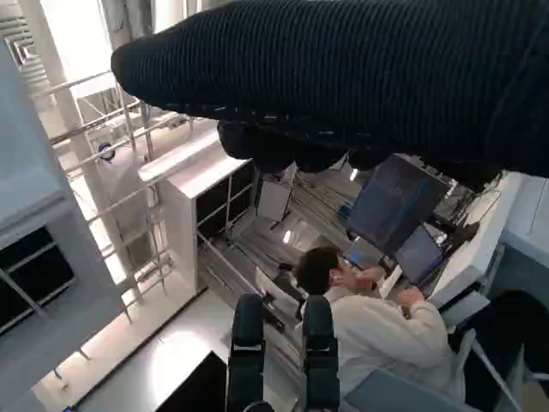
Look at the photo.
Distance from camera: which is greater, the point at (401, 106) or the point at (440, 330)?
the point at (440, 330)

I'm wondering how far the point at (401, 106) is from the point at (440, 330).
~106.7 centimeters

